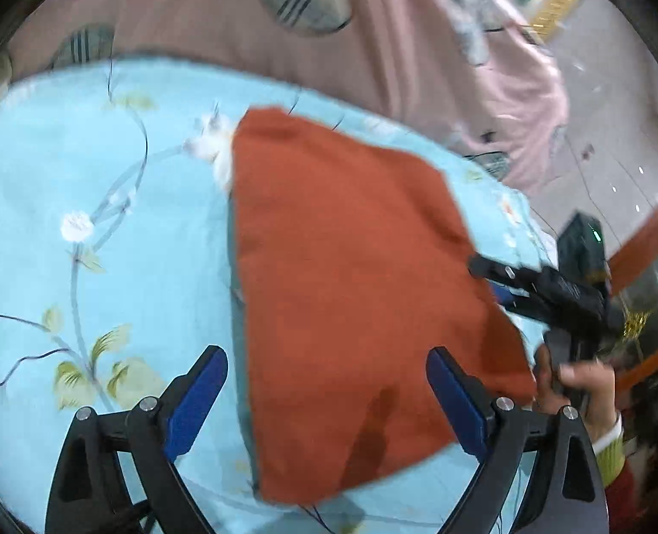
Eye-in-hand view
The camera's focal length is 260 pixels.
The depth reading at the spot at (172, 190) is 17.5 centimetres.
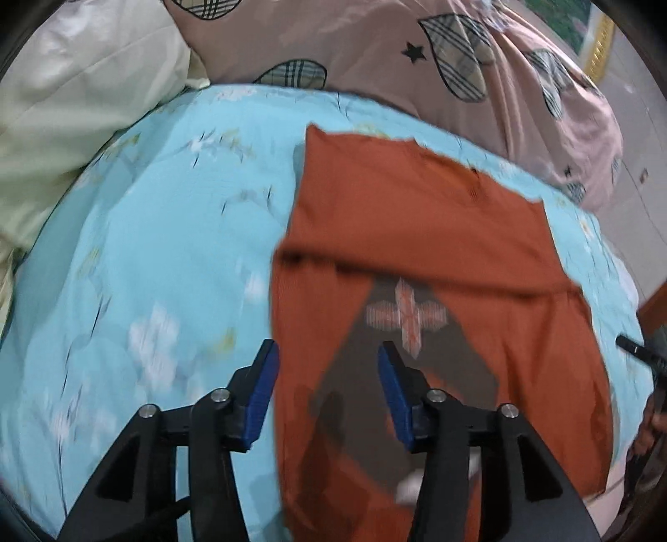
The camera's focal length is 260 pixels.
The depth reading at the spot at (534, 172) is 46.4 centimetres.
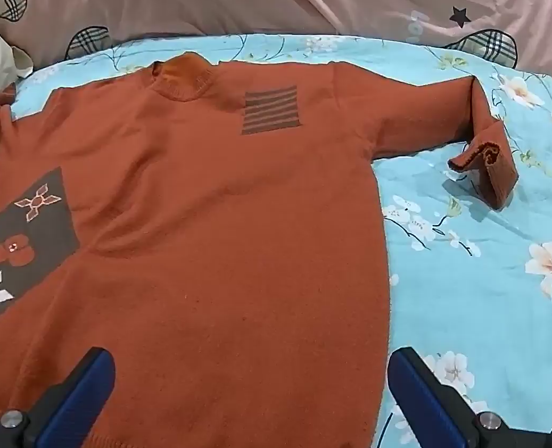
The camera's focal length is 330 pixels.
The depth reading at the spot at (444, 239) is 24.8 centimetres.
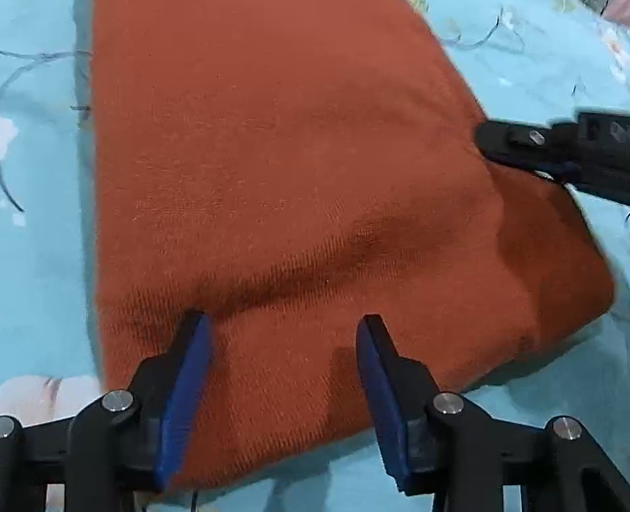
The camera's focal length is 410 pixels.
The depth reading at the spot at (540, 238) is 18.3 centimetres.
